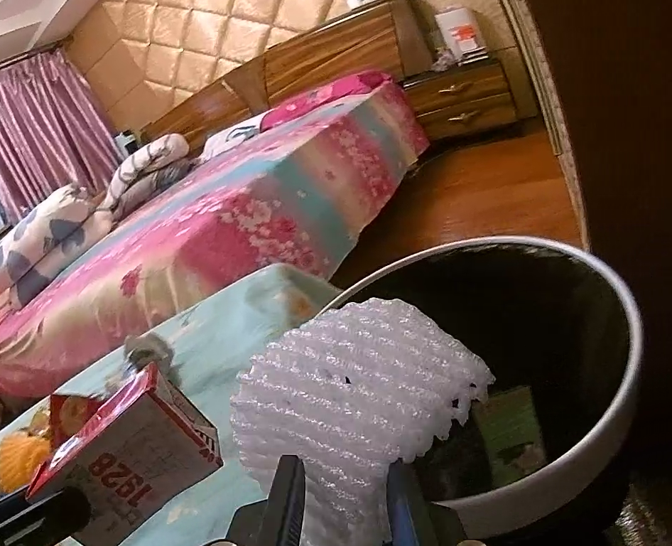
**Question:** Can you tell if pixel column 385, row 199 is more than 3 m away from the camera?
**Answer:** nope

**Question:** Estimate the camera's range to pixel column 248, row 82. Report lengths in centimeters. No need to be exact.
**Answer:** I'd estimate 244 cm.

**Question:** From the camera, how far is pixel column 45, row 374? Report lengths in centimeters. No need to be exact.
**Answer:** About 106 cm from the camera.

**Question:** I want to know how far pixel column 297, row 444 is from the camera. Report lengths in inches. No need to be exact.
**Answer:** 5 in.

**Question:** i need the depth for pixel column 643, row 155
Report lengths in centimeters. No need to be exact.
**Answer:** I'd estimate 26 cm.

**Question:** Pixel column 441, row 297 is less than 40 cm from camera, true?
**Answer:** yep

